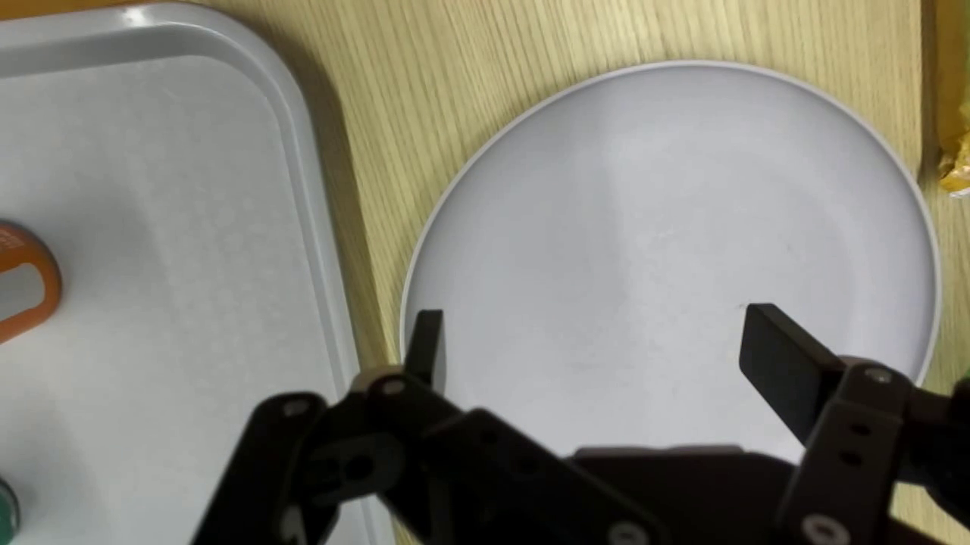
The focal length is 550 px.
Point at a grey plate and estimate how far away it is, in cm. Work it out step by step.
Location: (688, 191)
Edge pixels: (416, 252), (938, 264)
Span in pixels = √((938 - 416)² + (264 - 252)²) = 522 px
Actual span ≈ 25.0 cm
Distance from the camera = focal length · actual span / span in pixels = 550 · 25.0 / 522 = 26.3 cm
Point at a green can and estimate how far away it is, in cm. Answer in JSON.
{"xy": [8, 500], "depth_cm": 30.9}
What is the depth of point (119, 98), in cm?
25.5
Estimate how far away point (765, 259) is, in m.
0.28
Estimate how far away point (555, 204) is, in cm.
26.8
